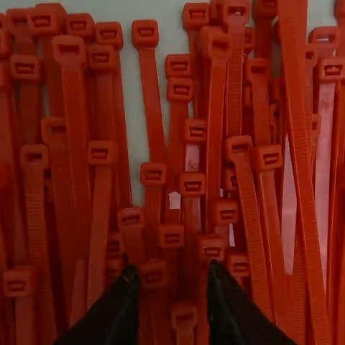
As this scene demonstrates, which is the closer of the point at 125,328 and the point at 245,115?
the point at 125,328

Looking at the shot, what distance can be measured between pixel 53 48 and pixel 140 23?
3.2 centimetres

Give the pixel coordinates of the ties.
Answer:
(175, 143)

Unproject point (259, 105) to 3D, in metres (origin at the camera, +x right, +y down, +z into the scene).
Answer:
(0.031, -0.024, 0.100)

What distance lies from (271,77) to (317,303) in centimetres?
8.5

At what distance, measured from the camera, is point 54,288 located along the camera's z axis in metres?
0.096

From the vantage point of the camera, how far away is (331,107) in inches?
4.03

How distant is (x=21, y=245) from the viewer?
3.61 inches

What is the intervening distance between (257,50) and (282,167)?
0.147 feet

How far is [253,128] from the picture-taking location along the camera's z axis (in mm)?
101

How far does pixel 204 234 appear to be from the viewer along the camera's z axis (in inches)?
3.99

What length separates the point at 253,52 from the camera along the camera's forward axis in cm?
10.7

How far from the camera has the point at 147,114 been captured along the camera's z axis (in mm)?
103

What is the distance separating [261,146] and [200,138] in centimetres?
2.1

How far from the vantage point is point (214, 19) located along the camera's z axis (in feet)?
0.335

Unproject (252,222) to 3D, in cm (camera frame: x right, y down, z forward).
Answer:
(2.8, 1.8, 9.8)

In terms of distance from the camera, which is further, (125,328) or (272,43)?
(272,43)
